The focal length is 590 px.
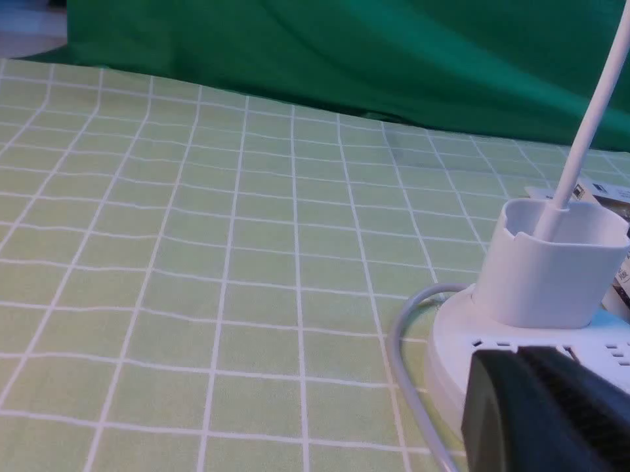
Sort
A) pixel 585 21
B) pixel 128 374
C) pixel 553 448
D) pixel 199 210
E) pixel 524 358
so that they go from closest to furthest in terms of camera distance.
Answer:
pixel 553 448 < pixel 524 358 < pixel 128 374 < pixel 199 210 < pixel 585 21

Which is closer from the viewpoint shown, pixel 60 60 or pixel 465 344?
pixel 465 344

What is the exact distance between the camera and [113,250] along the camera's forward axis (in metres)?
0.40

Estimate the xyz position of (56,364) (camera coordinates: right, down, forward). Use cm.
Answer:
(-13.9, 6.9, 31.4)

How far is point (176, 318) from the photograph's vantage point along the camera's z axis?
0.35 metres

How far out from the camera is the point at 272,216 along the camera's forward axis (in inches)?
18.24

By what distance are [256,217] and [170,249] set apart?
3.08 inches

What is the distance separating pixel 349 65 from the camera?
623mm

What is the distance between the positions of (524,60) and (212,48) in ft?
1.05

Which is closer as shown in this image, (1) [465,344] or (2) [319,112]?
(1) [465,344]

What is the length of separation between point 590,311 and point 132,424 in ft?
0.82

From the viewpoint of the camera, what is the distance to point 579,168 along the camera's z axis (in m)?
0.32

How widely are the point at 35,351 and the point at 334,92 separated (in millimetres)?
427

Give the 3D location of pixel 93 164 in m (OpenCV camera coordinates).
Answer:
(-0.187, -0.060, 0.496)

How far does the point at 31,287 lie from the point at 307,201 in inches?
8.70

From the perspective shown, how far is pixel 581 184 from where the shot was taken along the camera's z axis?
0.47m

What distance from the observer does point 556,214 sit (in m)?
0.33

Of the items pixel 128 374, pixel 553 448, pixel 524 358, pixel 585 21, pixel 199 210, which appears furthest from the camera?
pixel 585 21

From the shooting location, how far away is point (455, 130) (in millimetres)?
647

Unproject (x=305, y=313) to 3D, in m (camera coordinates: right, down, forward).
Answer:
(-0.006, 0.049, 0.374)

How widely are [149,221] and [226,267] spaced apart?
0.08 m

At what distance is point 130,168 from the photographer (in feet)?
1.64

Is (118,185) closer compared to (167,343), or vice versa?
(167,343)
